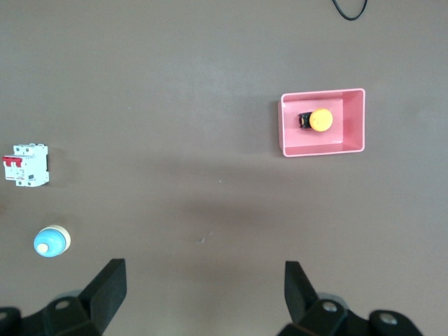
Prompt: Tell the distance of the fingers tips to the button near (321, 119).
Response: Roughly 366 mm

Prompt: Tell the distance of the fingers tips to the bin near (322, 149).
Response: Roughly 401 mm

